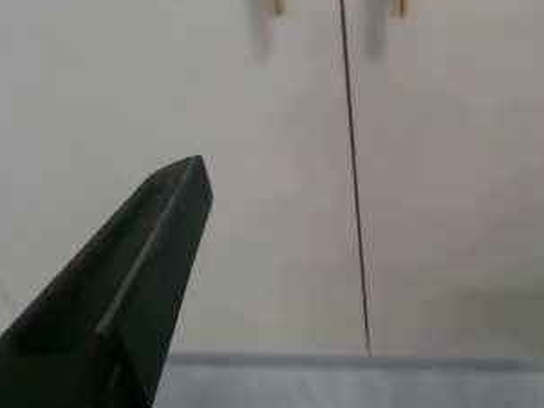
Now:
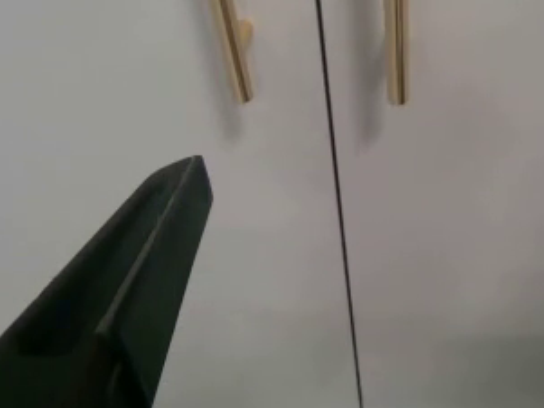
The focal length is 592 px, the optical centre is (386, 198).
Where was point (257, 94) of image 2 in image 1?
[287, 12]
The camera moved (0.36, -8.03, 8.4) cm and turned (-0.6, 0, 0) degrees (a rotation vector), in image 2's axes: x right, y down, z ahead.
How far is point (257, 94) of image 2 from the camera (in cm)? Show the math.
Match in image 1: (287, 12)
Lens distortion: small
Corrected for the turn = (287, 12) rotated by (0.6, 0, 0) degrees = (287, 5)
Disparity in y = 5 - 94 = -89 px
Pixels from centre = 5 - 198 = -193 px
Depth = (focal length · move down - pixels from centre · move ahead) / disparity = (592 · (-8.03) - (-193) · 8.4) / (-89) = (-4753.76 - (-1621.2)) / (-89) = -3132.56 / (-89) = 35.2 cm
